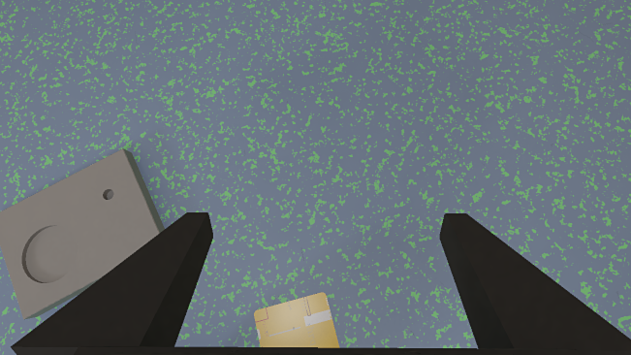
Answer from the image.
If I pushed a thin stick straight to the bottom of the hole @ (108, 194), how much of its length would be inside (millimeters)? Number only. 5
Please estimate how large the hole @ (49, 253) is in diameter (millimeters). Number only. 42
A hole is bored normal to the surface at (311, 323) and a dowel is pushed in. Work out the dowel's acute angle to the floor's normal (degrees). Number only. 0
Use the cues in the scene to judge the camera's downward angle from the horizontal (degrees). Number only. 77
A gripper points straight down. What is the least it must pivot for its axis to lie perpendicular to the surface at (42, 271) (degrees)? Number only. 0
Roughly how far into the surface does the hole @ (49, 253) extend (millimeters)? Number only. 3
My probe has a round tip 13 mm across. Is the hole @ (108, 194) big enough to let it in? Nope.
